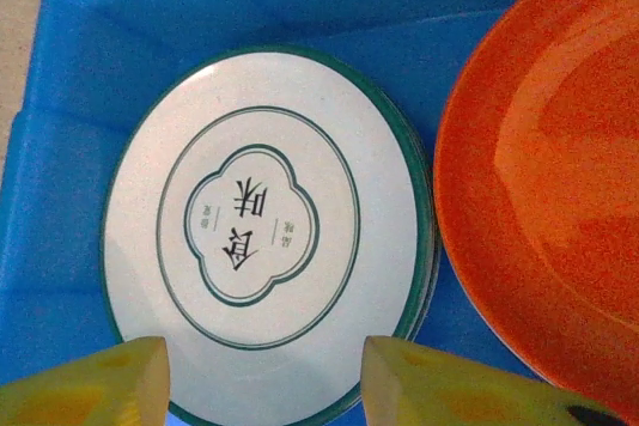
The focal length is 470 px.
Hey, is the orange plate at pixel 543,182 within 2 inches of your fingertips right now?
A) Yes B) No
=> B
Project the fingertip-to-white plate at pixel 266,236 vector onto the approach axis: how long is it?
A) 2.2 inches B) 4.6 inches
=> B
